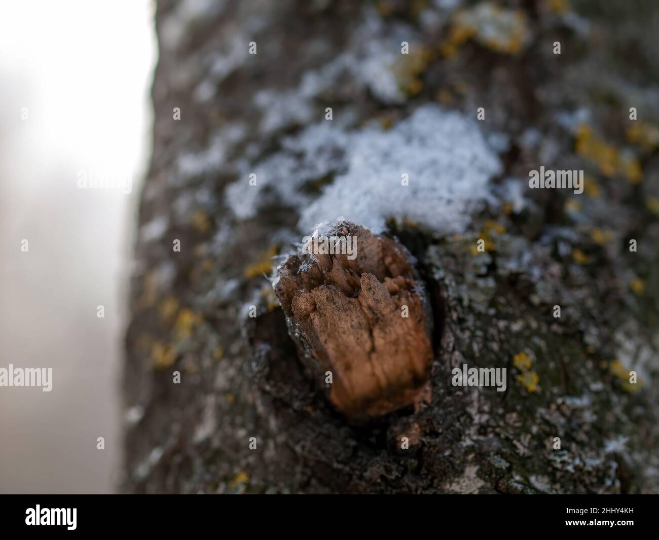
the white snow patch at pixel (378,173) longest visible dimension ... 61 mm
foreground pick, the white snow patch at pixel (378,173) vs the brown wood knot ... the brown wood knot
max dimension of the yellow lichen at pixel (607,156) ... 18 mm
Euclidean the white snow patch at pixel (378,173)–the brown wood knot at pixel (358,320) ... 40 mm
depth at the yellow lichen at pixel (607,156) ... 189 mm
